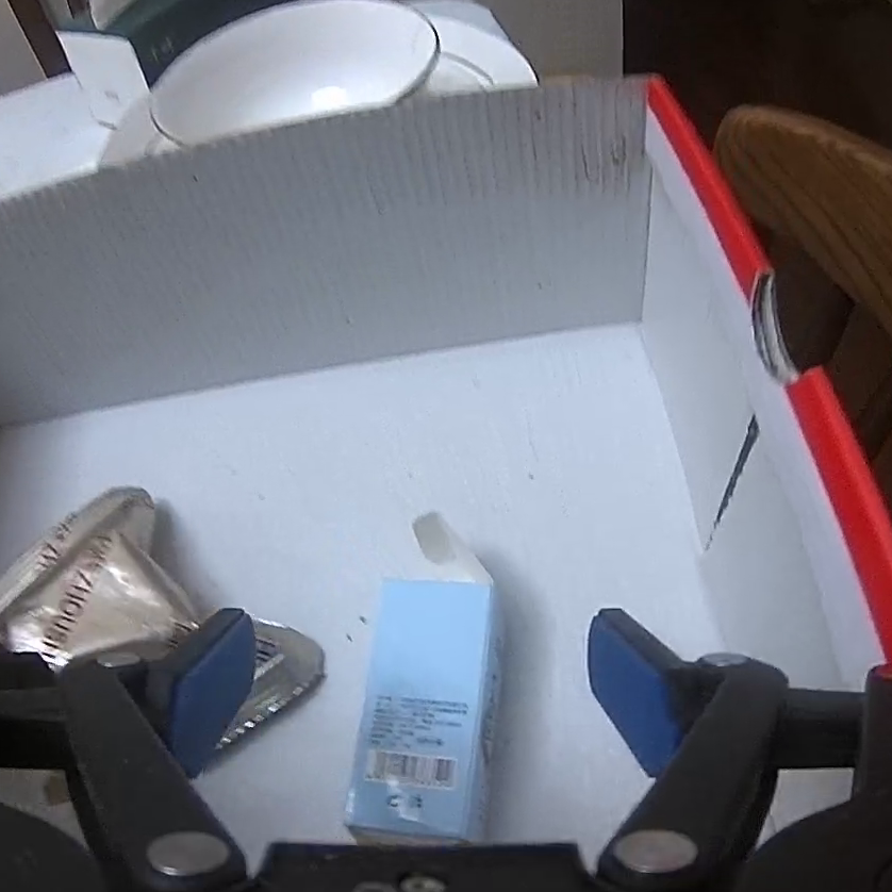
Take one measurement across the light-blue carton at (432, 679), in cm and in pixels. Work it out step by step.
Physical span ≈ 3.4 cm
Edge pixels: (366, 673), (497, 685)
Apparent span = sqrt((497 - 366)^2 + (685 - 673)^2) = 132 px
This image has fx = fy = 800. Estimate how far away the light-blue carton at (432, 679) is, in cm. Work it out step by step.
Depth = focal length * physical span / apparent span = 800 * 3.4 / 132 = 20.6 cm
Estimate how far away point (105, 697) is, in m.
0.082
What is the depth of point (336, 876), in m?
0.055
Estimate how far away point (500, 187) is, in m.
0.241
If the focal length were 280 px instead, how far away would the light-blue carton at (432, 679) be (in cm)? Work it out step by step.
Depth = focal length * physical span / apparent span = 280 * 3.4 / 132 = 7.2 cm
